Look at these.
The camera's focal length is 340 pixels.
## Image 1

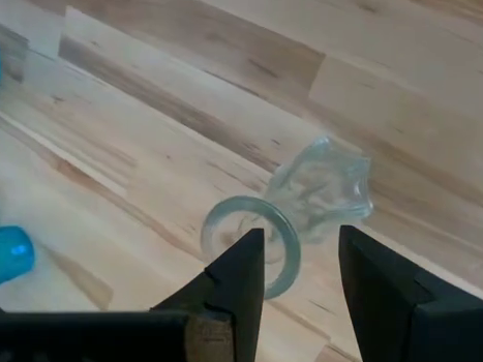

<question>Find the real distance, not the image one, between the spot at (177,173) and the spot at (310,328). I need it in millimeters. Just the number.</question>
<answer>160</answer>
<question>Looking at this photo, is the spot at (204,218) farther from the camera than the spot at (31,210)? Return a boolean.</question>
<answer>false</answer>
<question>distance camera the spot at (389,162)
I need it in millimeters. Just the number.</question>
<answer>205</answer>
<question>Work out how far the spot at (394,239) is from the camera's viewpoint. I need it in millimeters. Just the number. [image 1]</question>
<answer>210</answer>
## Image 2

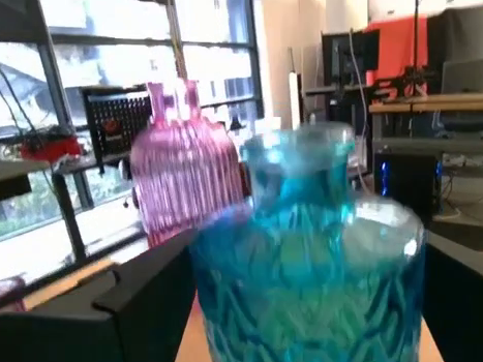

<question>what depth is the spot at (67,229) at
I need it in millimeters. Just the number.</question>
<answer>2185</answer>
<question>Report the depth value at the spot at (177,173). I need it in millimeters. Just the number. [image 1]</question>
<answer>279</answer>
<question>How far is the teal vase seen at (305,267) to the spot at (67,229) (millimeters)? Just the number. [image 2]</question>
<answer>2400</answer>
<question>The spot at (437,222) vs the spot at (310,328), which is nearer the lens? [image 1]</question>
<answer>spot at (437,222)</answer>
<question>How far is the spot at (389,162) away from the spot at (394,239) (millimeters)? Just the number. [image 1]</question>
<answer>50</answer>
